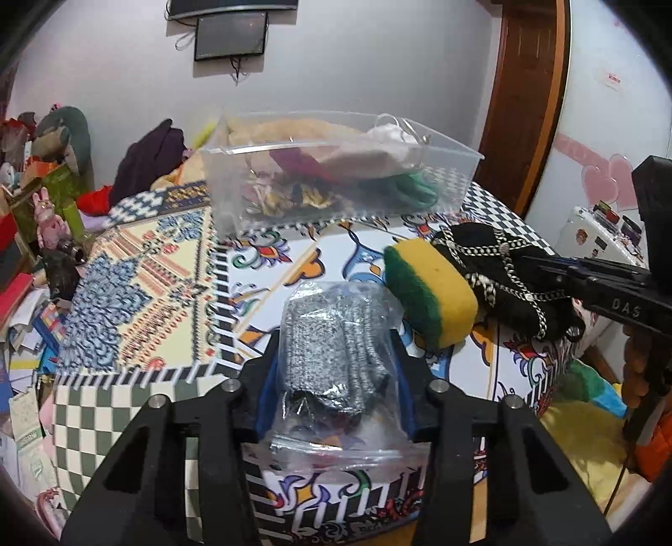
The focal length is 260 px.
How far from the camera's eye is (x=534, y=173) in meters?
1.011

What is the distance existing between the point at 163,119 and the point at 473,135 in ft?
8.203

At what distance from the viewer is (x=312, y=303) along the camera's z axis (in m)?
0.123

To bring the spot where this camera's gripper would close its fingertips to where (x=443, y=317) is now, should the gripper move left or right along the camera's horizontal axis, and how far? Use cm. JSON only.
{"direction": "right", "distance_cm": 5.2}

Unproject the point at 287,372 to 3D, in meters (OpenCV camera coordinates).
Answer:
(-0.019, 0.040, 0.096)

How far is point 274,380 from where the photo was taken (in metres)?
0.089

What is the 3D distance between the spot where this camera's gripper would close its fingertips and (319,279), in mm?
52

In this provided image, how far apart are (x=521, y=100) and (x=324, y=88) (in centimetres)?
160.0

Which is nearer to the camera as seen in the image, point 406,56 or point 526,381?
point 526,381

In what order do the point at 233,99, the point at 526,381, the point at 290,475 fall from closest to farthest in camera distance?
the point at 290,475 < the point at 526,381 < the point at 233,99

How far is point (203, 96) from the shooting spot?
109.5cm

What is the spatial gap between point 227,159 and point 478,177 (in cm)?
254.0

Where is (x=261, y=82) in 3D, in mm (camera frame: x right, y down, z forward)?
(-445, -1111, 1172)

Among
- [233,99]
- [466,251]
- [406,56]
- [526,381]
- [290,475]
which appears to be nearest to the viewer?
[290,475]

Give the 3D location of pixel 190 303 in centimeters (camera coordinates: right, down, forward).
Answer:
(-9.4, 2.1, 14.7)

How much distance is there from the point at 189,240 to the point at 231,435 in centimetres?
18.3

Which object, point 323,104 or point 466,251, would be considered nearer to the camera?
point 466,251

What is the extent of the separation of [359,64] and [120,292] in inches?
70.48

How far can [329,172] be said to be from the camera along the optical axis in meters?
0.188

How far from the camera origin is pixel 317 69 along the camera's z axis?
48.34 inches

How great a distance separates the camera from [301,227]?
0.216 m

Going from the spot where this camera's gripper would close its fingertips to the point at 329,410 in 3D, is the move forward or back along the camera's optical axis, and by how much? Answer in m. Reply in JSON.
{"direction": "back", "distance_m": 0.041}

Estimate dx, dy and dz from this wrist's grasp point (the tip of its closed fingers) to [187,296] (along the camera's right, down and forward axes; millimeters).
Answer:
(-99, -18, 21)

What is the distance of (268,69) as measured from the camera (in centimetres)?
113.3

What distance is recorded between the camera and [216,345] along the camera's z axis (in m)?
0.128

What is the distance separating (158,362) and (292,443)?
8.8cm

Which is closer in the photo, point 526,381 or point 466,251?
point 526,381
